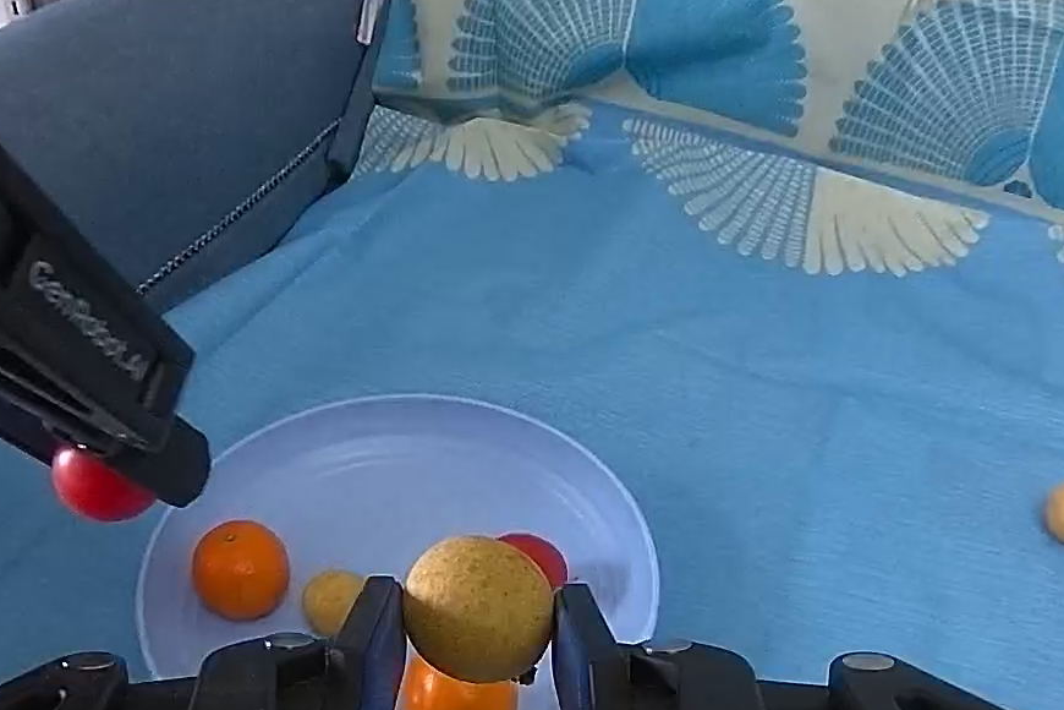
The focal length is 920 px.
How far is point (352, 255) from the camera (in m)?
0.529
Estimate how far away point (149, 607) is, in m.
0.316
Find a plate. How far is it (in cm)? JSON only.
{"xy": [365, 482], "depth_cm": 38.8}
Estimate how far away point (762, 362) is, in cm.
45.5
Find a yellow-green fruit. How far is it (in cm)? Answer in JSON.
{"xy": [473, 597], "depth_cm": 12.3}
